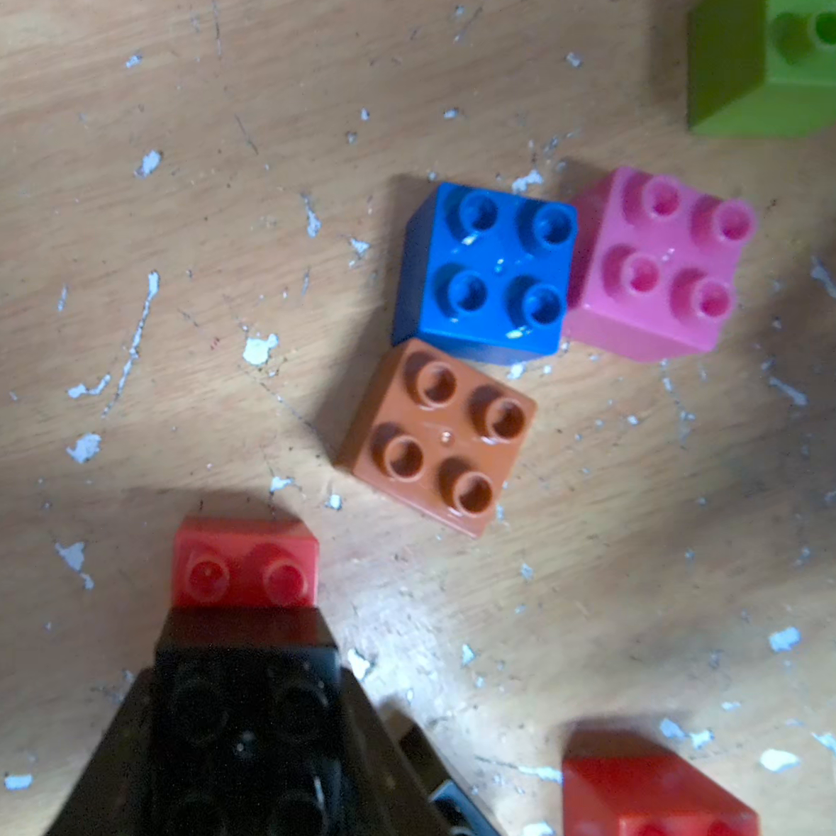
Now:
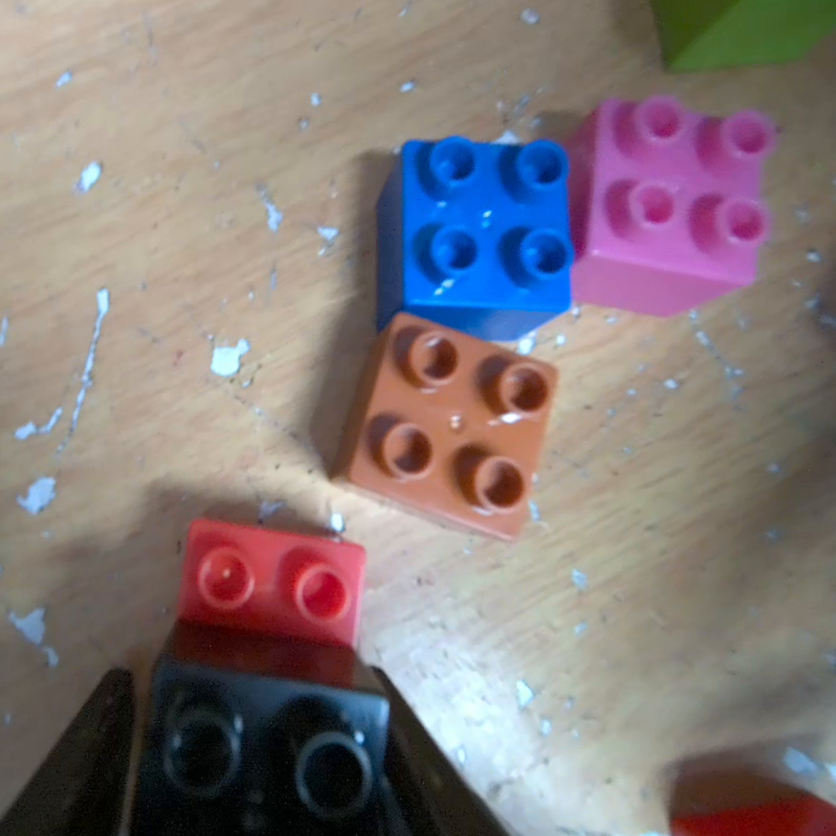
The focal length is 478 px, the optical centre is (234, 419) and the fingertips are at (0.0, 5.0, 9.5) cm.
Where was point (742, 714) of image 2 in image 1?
[634, 690]
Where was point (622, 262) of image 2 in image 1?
[607, 318]
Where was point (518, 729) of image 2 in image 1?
[457, 681]
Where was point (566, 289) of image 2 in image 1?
[556, 336]
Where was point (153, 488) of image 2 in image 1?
[183, 455]
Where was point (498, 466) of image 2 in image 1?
[474, 479]
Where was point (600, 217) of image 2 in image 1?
[596, 275]
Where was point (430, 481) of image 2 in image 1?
[417, 484]
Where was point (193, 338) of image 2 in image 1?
[230, 327]
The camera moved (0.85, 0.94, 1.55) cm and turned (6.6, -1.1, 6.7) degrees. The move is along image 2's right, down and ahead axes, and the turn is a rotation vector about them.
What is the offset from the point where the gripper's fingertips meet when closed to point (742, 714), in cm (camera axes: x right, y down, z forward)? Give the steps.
In image 1: (634, 690)
Lens distortion: small, but non-square pixels can throw off triangulation
Depth: about 9.7 cm
Right of the camera: about 10.4 cm
Down from the camera: about 5.6 cm
From the fingertips = (right, down, depth) - fingertips = (10.4, 5.6, 9.7) - (0.0, 5.0, 9.5) = (10.4, 0.6, 0.2) cm
Is that point where the fingertips would close? no
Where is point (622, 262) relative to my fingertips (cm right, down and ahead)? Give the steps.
In image 1: (607, 318)
Lens distortion: small
Without the rotation = (607, 318) rotated by (-6.6, 1.1, -6.7) degrees = (602, 331)
Disparity in y = 331 - 262 = 69 px
Pixels from centre = 331 - 419 = -88 px
Depth = (focal length * move down - pixels from centre * move ahead) / disparity = (478 * 0.94 - (-88) * 1.55) / 69 = (449.32 - (-136.4)) / 69 = 585.72 / 69 = 8.5 cm
Right of the camera: about 6.9 cm
Down from the camera: about -2.6 cm
From the fingertips = (right, down, depth) - fingertips = (6.9, -2.6, 8.5) - (0.0, 5.0, 9.5) = (6.9, -7.6, -1.0) cm
Is that point where the fingertips would close? no
